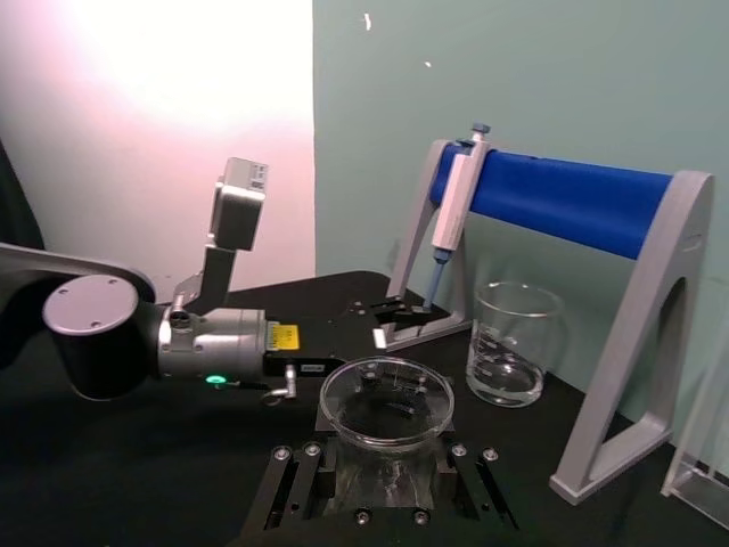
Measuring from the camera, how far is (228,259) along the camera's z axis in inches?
10.77

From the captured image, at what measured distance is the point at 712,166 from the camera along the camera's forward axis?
1.272 feet

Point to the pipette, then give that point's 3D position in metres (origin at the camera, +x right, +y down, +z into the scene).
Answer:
(450, 218), at (0.097, -0.061, 0.490)

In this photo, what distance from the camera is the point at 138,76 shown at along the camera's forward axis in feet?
2.80

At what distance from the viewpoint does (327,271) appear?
110.5 cm

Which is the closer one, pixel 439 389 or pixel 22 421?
pixel 439 389

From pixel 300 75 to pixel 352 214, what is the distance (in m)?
0.33

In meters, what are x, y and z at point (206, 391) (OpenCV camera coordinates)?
(-0.174, 0.132, 0.503)

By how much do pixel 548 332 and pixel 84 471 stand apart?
0.46m

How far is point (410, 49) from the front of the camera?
0.71 m

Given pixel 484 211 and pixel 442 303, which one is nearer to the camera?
pixel 484 211

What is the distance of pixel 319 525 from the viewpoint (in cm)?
10.7

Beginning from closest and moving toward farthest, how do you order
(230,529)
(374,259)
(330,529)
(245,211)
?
1. (330,529)
2. (245,211)
3. (230,529)
4. (374,259)

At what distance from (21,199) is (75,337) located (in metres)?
0.70

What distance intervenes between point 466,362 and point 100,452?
16.39 inches

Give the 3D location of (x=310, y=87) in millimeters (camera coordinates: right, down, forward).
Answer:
(-115, -418, 1001)

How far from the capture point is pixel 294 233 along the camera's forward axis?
1.11m

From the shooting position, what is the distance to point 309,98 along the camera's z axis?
1.01 meters
